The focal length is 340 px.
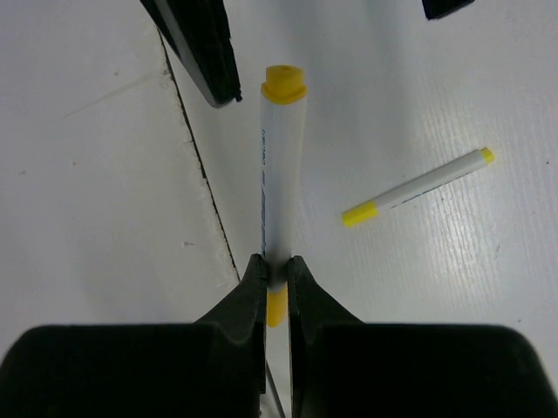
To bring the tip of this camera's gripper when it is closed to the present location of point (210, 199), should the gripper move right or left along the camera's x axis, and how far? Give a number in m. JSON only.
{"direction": "left", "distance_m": 0.069}

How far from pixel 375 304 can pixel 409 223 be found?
0.08 meters

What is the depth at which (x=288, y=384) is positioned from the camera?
0.36 metres

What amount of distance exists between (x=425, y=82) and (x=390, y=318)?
0.657 feet

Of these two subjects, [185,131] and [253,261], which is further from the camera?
[185,131]

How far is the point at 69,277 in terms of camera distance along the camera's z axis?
420mm

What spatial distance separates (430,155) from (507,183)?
59mm

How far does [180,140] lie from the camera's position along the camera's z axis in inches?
12.75

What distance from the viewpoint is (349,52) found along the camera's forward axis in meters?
0.26

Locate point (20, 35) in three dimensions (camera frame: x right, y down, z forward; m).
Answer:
(-0.272, -0.183, 0.349)

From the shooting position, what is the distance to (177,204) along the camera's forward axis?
1.125 ft

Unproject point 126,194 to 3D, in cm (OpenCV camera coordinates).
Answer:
(-16.7, -2.0, 35.9)

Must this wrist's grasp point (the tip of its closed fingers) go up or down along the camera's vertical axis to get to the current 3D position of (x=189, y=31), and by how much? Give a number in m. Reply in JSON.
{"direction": "up", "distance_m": 0.055}

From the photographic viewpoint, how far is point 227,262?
0.34m

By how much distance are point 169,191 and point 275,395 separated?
247 millimetres

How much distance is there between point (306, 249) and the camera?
317mm

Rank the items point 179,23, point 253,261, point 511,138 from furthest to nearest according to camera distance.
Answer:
point 511,138 → point 253,261 → point 179,23

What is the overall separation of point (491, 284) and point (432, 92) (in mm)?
159

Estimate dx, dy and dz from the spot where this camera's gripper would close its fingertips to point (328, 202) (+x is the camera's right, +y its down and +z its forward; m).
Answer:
(0.040, -0.031, 0.150)

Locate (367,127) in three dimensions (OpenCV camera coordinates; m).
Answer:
(0.066, -0.068, 0.274)

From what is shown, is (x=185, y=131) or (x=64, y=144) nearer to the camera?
(x=185, y=131)

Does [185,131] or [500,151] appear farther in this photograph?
[185,131]

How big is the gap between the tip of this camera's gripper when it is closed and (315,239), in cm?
16.5

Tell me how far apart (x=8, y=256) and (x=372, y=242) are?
18.35 inches

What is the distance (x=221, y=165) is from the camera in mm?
322

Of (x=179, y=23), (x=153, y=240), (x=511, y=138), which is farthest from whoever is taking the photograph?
(x=153, y=240)

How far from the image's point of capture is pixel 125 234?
0.37 m
